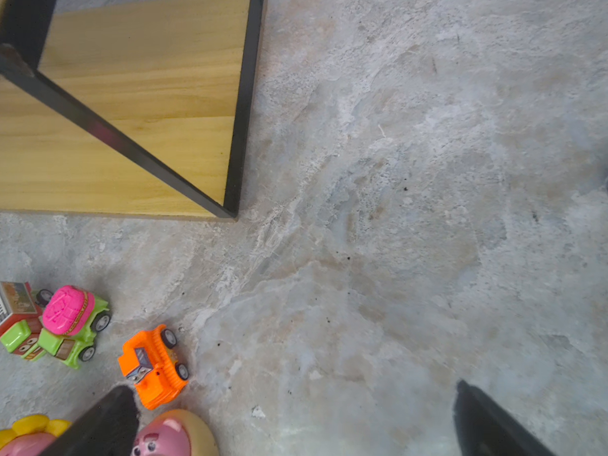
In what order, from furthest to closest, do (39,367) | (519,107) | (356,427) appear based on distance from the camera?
(39,367)
(519,107)
(356,427)

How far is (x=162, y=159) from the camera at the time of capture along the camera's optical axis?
26.6 centimetres

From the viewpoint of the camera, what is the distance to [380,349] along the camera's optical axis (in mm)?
214

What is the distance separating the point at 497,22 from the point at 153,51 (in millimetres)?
281

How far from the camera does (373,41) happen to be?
0.264 metres

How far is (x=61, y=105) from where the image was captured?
10.9 cm

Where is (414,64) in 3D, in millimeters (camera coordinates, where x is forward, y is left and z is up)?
(252, -82, 116)

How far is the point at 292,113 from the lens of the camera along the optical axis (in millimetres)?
263

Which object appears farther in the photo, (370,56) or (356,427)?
(370,56)

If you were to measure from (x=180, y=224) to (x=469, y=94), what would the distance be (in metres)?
0.230

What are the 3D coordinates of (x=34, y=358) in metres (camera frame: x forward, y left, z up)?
(0.254, 0.202, -0.091)

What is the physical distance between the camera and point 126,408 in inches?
3.54

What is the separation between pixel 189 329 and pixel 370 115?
7.63 inches

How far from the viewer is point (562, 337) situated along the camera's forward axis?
19.7cm

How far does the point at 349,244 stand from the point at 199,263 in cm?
11.0

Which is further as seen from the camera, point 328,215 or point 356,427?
point 328,215

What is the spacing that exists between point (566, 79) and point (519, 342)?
16.5 cm

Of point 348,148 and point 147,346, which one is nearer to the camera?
point 147,346

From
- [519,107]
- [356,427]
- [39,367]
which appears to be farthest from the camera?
[39,367]

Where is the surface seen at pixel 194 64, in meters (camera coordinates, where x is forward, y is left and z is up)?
(0.281, 0.094, 0.130)

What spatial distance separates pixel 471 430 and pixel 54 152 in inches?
13.70

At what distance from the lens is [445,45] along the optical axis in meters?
0.251

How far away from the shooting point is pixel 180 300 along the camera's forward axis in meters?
0.247
